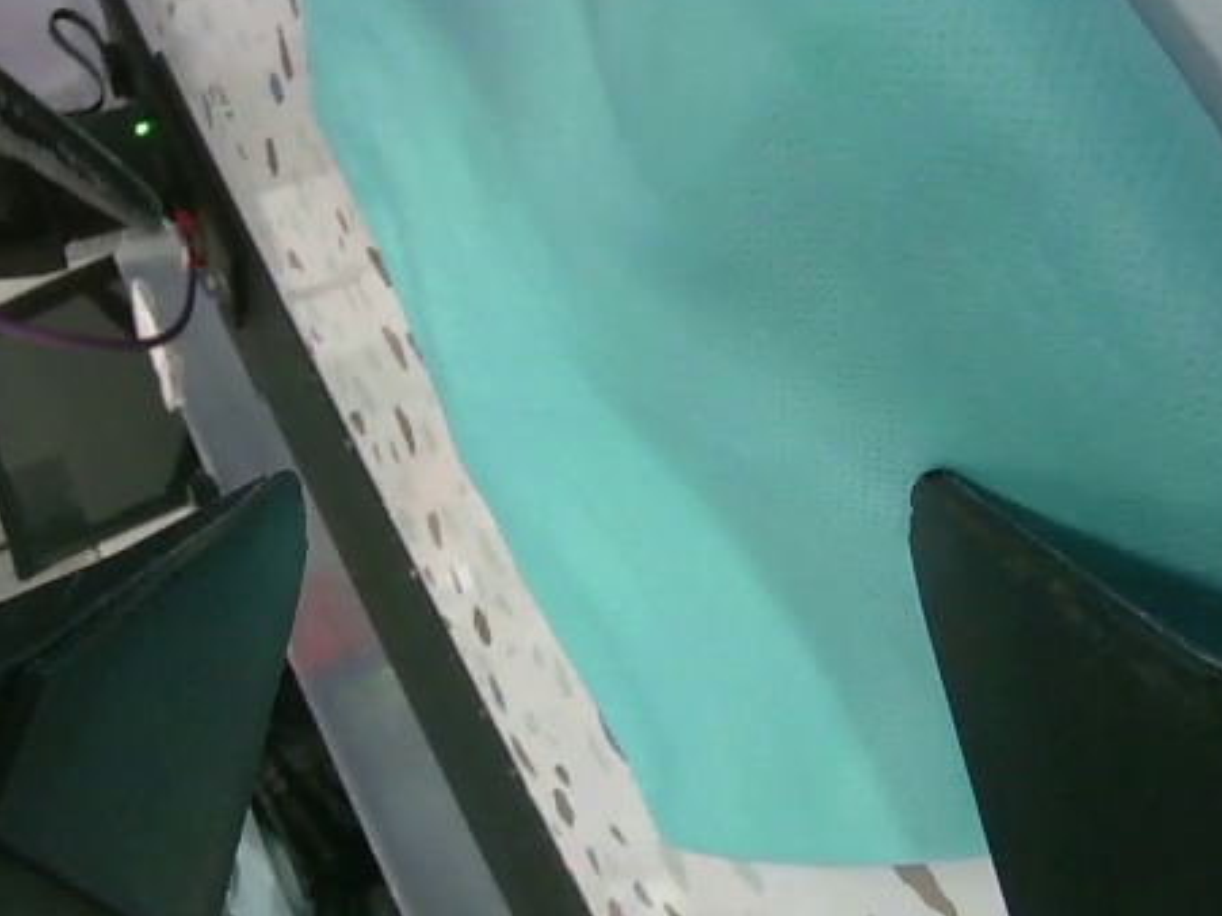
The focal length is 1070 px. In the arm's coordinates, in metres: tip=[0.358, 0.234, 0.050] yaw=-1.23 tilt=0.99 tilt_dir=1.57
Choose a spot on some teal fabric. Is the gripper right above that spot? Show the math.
Teal fabric: at (789, 185)
Spot straight below the gripper: (782, 421)
Gap right in the picture ≈ -0.002 m
Gap up in the picture ≈ 0.039 m
Picture right, in the arm's axes = (cos(yaw), sin(yaw)) = (cos(-1.23), sin(-1.23)) = (0.334, -0.942)
Picture up, in the arm's axes = (-sin(yaw), cos(yaw)) = (0.942, 0.334)
Move = gap right × picture right + gap up × picture up = -0.002 × (0.334, -0.942) + 0.039 × (0.942, 0.334) = (0.036, 0.015) m
Target = tip + move = (0.358, 0.234) + (0.036, 0.015) = (0.394, 0.249) m
Length of the move = √(0.036² + 0.015²) = 0.039 m
Lined up (within 0.02 m)? 0.039 ≥ 0.02, so no
